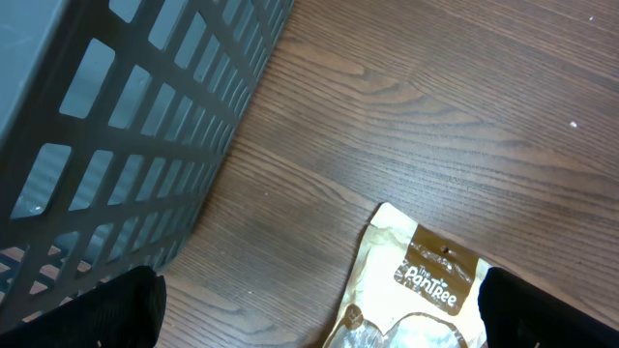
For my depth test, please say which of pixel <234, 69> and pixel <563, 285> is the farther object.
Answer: Pixel <563, 285>.
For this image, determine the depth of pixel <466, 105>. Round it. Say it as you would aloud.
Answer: Thirty-three centimetres.
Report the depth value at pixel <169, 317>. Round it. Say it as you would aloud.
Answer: Thirty-four centimetres.
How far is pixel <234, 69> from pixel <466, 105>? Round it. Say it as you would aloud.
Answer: Twenty-four centimetres.
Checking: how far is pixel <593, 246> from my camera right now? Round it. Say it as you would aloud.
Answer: Thirty-one centimetres.
